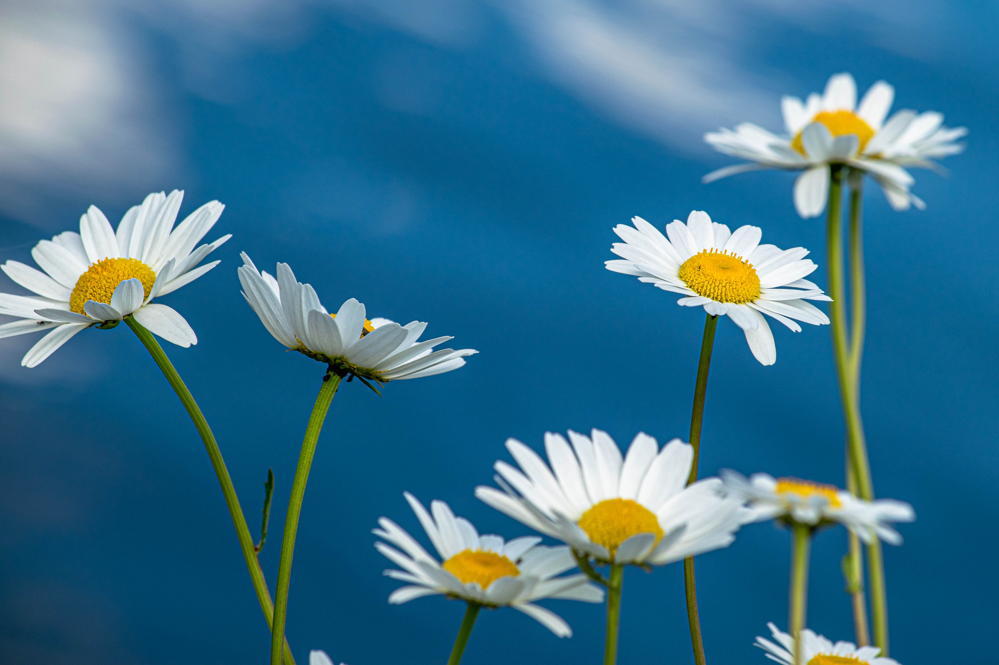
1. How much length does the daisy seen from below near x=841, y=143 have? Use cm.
Around 5.5 cm.
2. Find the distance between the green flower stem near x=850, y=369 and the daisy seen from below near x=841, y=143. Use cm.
Around 4.7 cm.
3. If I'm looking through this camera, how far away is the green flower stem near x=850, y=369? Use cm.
Around 24.1 cm.
